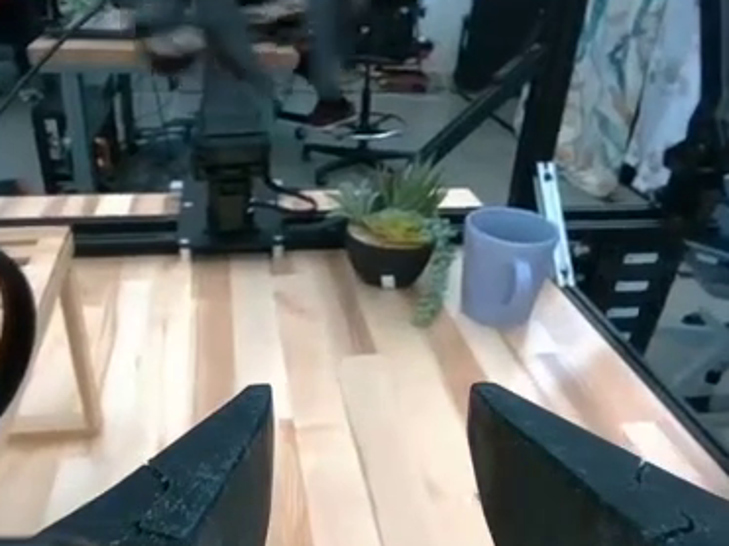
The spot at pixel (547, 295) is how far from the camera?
75.0 cm

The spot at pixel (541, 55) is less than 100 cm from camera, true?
yes

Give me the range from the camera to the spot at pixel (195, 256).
76.0 cm

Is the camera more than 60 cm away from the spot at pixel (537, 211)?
yes

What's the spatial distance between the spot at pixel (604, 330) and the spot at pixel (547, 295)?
8.4 cm

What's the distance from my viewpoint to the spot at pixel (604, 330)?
68.6 cm

